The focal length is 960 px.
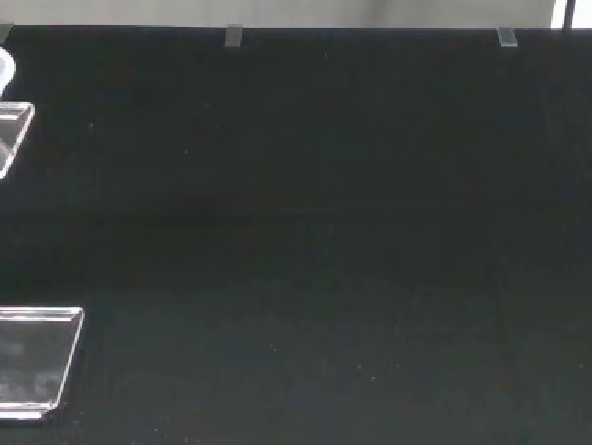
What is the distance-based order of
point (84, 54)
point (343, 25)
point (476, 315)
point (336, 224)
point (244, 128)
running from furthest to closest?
point (343, 25) > point (84, 54) > point (244, 128) > point (336, 224) > point (476, 315)

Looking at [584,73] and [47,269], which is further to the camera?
[584,73]

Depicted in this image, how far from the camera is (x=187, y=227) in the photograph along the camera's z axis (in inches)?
31.12

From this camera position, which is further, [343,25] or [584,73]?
[343,25]

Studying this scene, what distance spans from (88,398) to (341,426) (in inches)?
6.72

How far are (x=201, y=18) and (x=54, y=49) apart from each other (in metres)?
0.43

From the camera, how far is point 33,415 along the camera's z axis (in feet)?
2.08

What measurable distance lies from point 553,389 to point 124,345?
302 mm

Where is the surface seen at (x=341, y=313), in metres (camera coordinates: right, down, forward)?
(0.034, 0.068, 0.711)

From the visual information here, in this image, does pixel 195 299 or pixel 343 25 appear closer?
pixel 195 299

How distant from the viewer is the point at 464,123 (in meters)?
0.91

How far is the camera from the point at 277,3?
140.4 centimetres

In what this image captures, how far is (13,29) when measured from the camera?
3.455 ft

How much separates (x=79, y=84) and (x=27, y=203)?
0.637 feet

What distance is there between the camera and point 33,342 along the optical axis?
0.69 m

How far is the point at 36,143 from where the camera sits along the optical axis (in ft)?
2.91

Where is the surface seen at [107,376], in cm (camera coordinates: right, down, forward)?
(-12.9, 10.6, 66.4)

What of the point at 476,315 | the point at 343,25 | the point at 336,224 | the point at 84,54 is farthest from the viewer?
the point at 343,25

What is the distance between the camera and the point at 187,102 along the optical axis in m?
0.94

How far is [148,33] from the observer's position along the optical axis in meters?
1.05

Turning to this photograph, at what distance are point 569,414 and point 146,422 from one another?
0.920ft

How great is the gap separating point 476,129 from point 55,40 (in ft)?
1.49

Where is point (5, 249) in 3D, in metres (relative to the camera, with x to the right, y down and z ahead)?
(-0.228, 0.021, 0.770)
